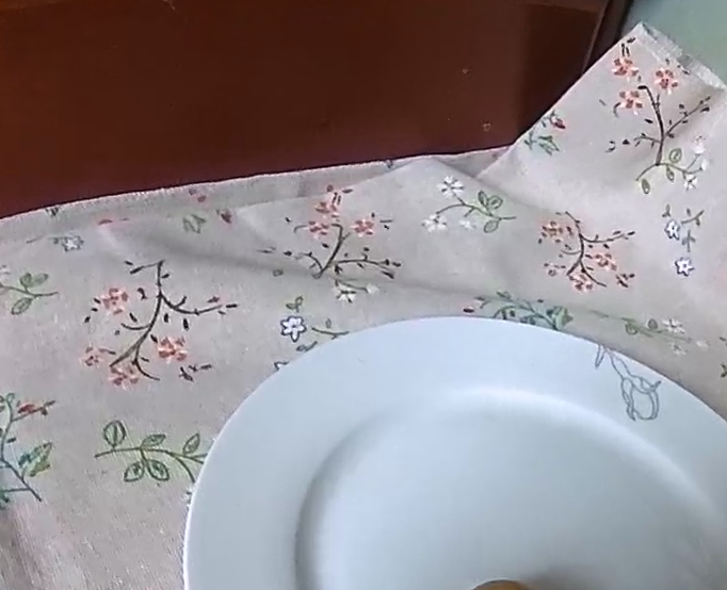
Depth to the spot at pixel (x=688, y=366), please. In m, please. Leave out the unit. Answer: 0.309
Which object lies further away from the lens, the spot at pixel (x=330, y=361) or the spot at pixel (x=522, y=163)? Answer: spot at pixel (x=522, y=163)
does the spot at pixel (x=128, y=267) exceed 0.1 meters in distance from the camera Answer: Yes
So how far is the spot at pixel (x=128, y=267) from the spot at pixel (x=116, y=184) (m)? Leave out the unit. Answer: 0.051
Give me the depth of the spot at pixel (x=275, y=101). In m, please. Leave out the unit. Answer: 0.330
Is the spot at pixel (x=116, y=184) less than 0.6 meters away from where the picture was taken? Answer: Yes
